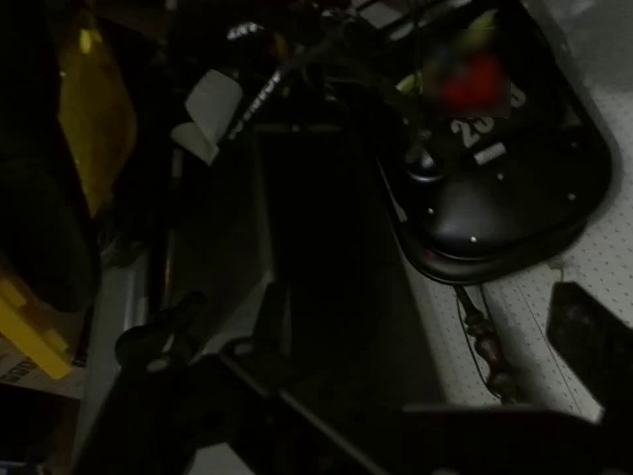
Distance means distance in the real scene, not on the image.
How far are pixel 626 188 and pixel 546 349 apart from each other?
41.6 cm

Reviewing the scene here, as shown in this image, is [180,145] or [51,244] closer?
[51,244]

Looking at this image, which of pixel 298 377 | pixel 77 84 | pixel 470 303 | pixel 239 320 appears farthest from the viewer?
pixel 77 84

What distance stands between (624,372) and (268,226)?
96.0 cm

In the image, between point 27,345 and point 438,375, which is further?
point 438,375

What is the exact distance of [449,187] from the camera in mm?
1200

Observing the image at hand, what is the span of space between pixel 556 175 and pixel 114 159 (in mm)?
1090

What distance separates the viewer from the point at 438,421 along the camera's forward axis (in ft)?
0.30

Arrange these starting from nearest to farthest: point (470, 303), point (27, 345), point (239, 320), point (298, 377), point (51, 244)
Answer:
1. point (298, 377)
2. point (27, 345)
3. point (51, 244)
4. point (239, 320)
5. point (470, 303)

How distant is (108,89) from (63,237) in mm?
685

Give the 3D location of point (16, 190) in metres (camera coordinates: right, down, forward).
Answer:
(-0.426, -0.066, 0.702)

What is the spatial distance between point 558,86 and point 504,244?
39.2cm

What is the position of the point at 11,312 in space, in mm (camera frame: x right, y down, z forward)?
(-394, 97, 639)

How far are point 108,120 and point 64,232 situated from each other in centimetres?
62.0

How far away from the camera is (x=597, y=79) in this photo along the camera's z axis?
1.21 metres

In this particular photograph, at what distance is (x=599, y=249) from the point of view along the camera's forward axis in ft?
3.61

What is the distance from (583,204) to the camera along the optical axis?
3.463 feet

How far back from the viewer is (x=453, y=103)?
3.927 ft

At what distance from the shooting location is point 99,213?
1377 mm

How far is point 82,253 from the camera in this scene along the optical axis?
82.8 cm

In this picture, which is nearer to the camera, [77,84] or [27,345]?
[27,345]

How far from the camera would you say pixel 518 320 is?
116.8 cm

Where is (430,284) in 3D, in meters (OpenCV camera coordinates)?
(0.315, 0.130, 1.318)
